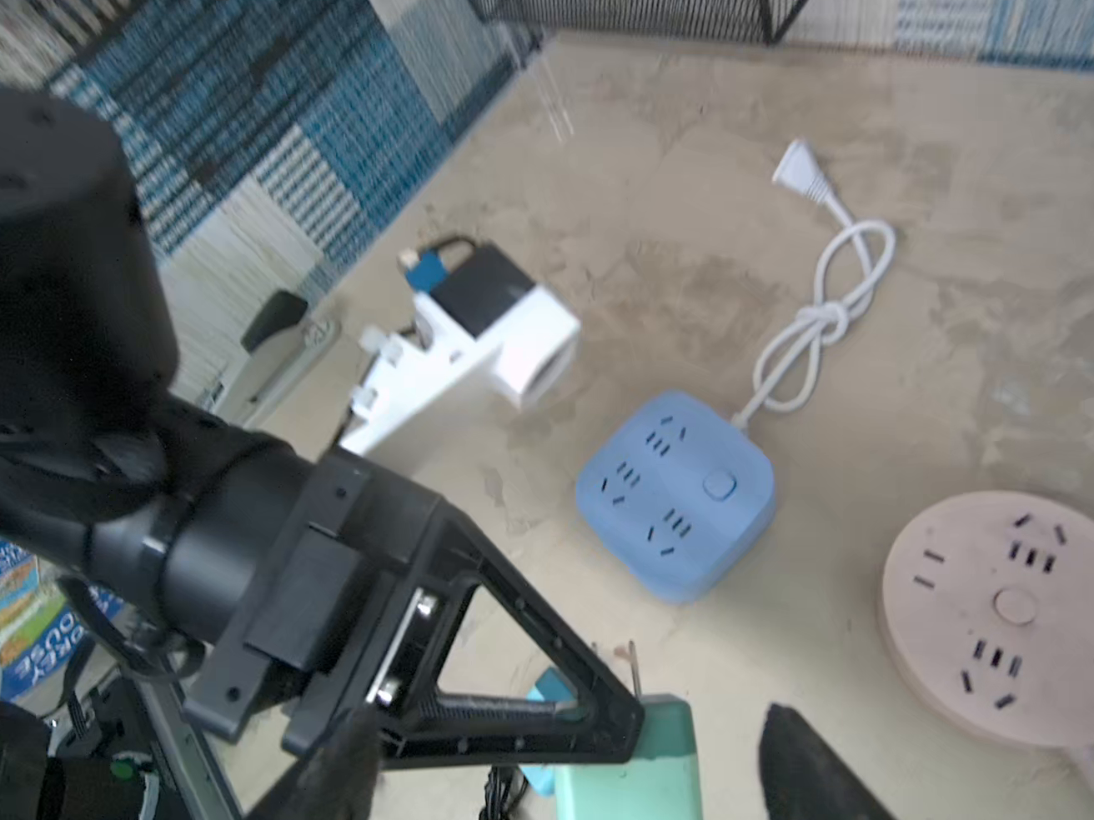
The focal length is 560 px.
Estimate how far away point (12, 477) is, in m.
0.140
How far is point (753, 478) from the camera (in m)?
0.309
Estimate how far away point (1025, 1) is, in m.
0.394
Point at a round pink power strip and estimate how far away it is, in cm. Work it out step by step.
Position in the image: (1023, 609)
Endpoints: (1015, 742), (1041, 497)
Span in the image = √((1041 − 1015)² + (742 − 497)²) = 246 px
True span ≈ 10.0 cm
Distance from the camera = focal length × true span ÷ span in the image = 560 × 10.0 ÷ 246 = 22.8 cm
